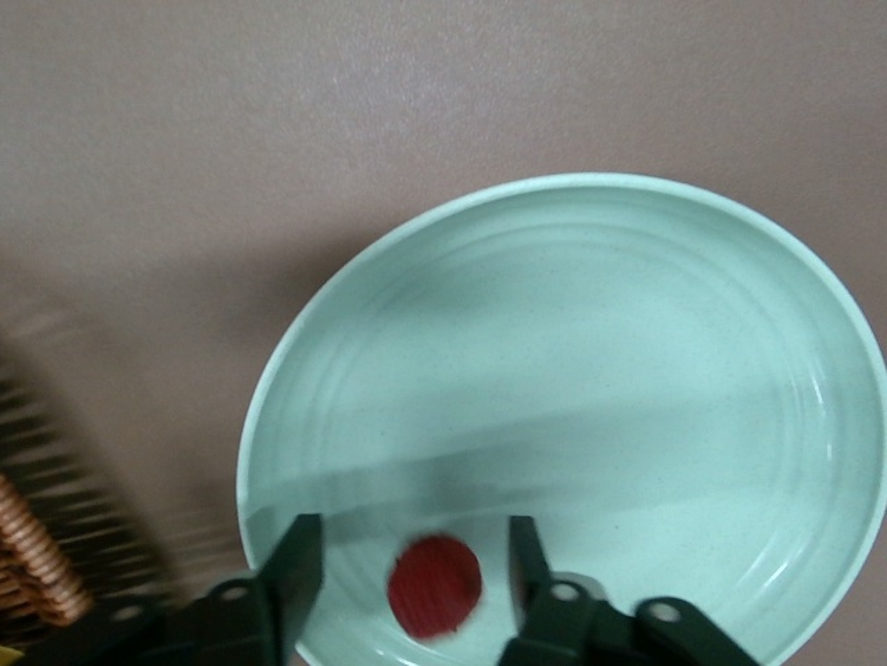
* **the pale mint plate at (611, 357) fingertip range:** 84 millimetres
